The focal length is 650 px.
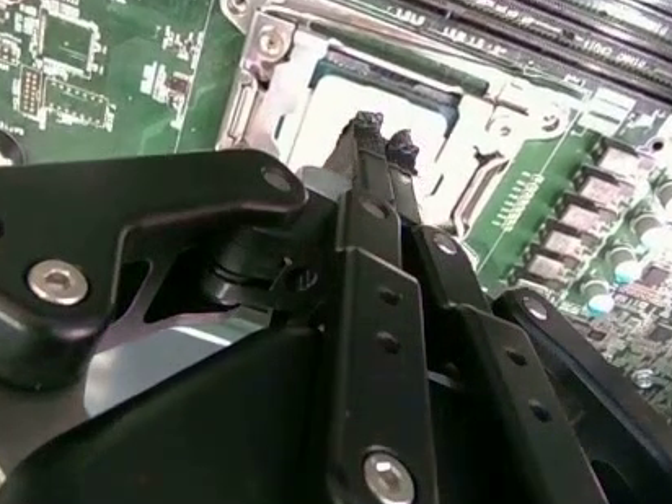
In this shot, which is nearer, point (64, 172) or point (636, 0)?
point (64, 172)

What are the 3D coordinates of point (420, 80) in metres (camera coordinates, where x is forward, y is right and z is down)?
(0.176, 0.023, -0.047)

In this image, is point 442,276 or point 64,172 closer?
point 64,172

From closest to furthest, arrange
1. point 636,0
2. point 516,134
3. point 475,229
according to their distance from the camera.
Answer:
1. point 636,0
2. point 516,134
3. point 475,229

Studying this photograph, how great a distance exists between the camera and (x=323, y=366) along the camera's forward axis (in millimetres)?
80

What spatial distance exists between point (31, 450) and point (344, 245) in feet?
0.179

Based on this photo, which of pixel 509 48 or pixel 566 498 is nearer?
pixel 566 498

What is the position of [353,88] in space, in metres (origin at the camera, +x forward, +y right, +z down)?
(0.177, 0.005, -0.045)

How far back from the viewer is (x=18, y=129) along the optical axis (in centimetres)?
20.4

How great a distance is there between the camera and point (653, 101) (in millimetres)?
175

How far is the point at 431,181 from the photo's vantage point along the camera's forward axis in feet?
0.632

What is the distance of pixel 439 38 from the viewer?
0.563ft

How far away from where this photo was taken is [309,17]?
170 mm

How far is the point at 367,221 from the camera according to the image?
115mm

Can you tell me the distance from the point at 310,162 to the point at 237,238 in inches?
3.54

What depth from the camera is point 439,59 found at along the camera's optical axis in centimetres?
17.5

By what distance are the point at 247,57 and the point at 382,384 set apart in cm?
12.7

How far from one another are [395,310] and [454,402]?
0.049ft

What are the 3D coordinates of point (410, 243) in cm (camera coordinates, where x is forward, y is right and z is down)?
(12.5, 1.4, -0.2)

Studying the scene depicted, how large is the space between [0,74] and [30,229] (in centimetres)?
14.4

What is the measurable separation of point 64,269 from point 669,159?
0.174 meters

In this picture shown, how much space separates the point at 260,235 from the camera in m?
0.107

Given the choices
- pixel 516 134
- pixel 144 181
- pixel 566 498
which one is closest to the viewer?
pixel 566 498
